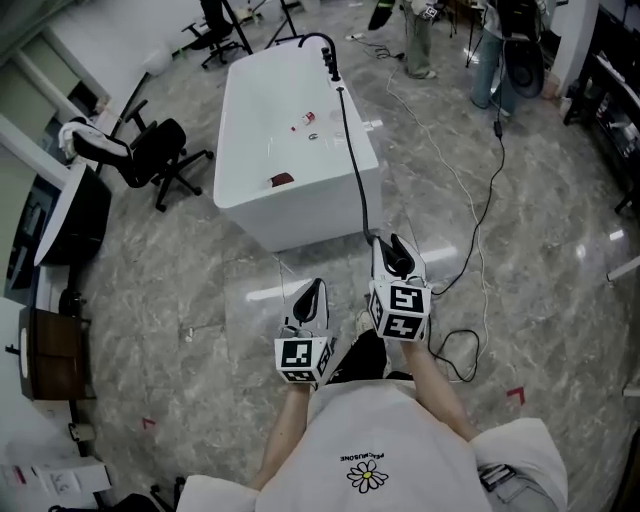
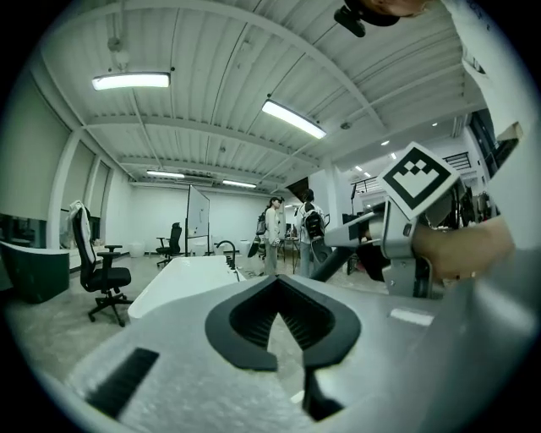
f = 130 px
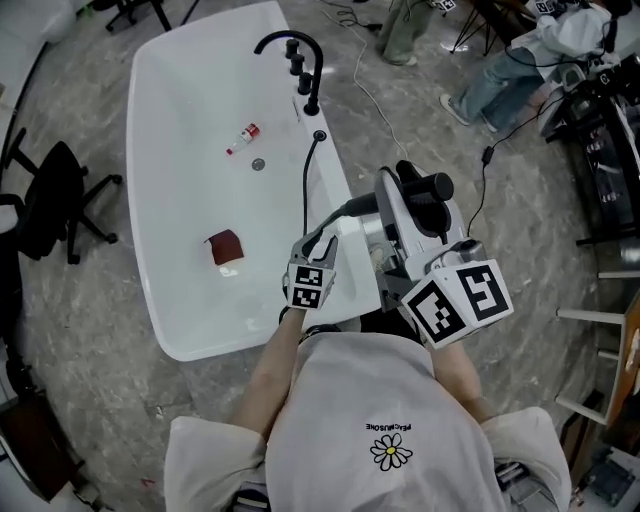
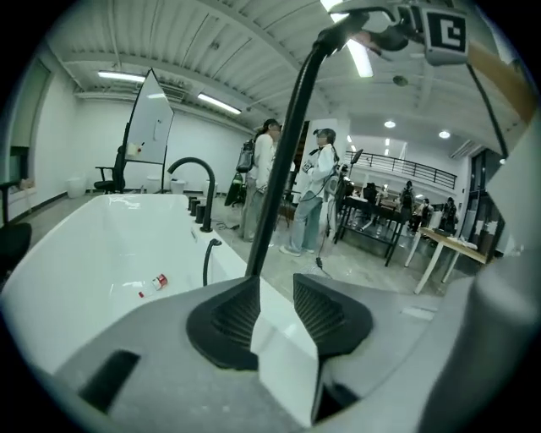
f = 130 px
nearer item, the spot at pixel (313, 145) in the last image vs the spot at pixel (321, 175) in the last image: the spot at pixel (321, 175) in the last image
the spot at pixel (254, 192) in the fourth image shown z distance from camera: 1.51 m
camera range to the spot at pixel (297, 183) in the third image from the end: 4.94 m
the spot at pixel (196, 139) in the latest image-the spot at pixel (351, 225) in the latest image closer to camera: the spot at pixel (351, 225) in the latest image
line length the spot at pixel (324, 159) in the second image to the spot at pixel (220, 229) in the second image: 4.34 m
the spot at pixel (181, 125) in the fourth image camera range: 2.80 m
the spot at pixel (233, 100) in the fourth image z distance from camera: 2.54 m
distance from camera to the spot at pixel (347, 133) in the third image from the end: 2.26 m
